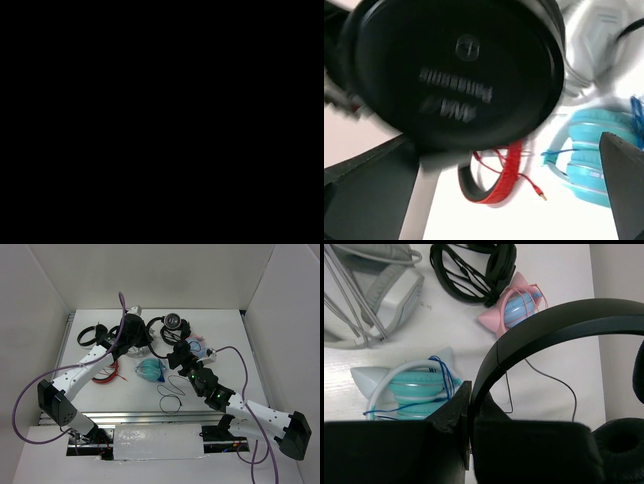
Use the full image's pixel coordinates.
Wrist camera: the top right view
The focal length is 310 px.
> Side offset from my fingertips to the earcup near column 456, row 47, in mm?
15 mm left
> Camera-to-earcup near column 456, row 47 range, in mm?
about 101 mm
